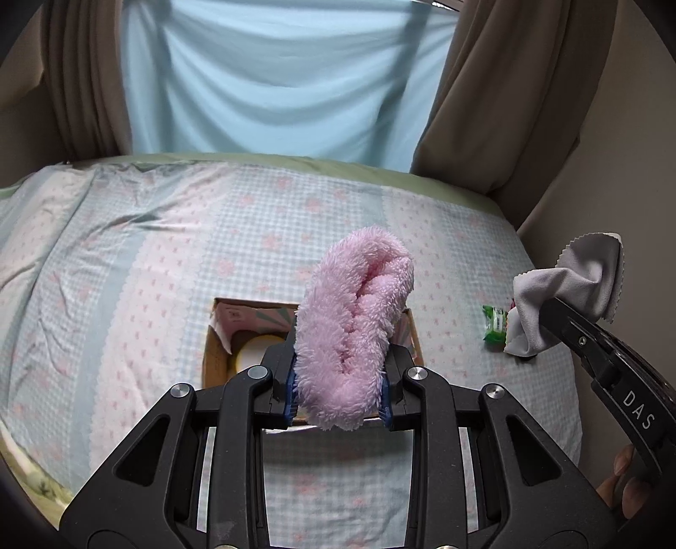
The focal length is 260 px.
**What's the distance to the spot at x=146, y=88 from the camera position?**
26.3 inches

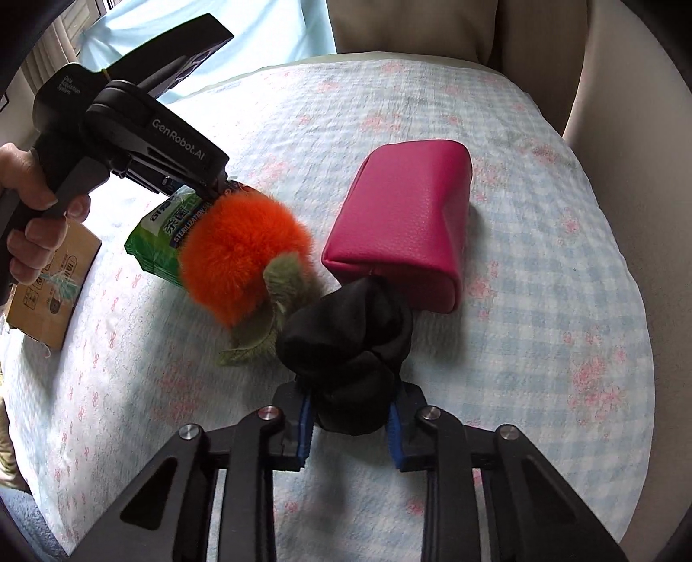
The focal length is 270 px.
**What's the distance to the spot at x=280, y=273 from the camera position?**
4.2 inches

